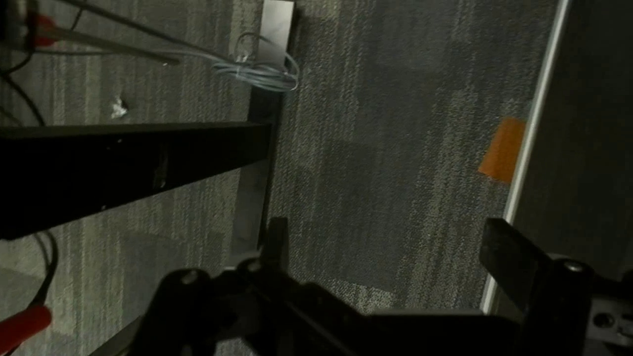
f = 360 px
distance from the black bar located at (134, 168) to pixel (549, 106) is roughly 23.7 inches
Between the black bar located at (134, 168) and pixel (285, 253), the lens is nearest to pixel (285, 253).
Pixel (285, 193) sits 35.7 inches from the camera.
